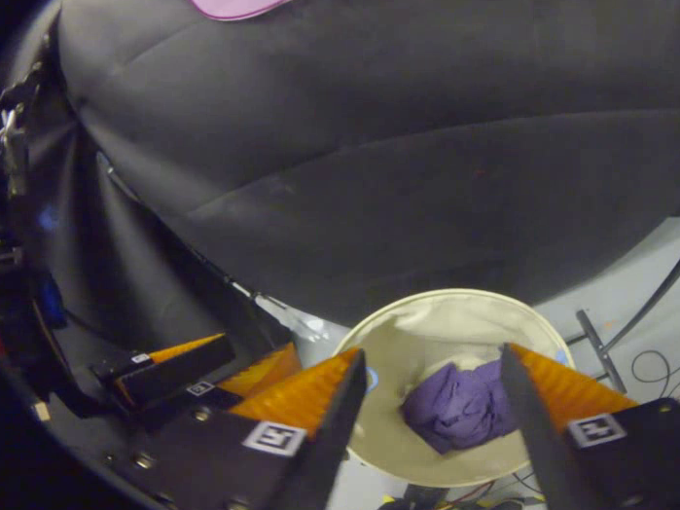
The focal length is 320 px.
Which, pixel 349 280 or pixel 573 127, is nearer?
pixel 573 127

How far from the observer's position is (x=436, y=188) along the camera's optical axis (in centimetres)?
51.4

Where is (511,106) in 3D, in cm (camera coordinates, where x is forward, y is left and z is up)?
(36.0, -24.1, 25.0)

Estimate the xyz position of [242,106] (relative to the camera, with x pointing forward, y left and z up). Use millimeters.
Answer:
(421, 167, 248)

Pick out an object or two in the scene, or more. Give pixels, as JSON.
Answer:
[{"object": "hamper", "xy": [425, 319]}]

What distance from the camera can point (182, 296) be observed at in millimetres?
627

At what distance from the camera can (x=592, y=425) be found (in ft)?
0.181

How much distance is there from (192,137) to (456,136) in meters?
0.432

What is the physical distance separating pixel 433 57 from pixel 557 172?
0.328 m

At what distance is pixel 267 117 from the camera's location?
435 millimetres

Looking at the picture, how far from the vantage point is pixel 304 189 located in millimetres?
544

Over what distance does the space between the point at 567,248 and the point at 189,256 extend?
2.988ft

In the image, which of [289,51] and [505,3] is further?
[289,51]

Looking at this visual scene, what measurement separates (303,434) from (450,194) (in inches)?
20.51

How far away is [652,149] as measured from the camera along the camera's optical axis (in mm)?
338

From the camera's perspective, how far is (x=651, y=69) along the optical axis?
0.214m

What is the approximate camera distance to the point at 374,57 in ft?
1.120
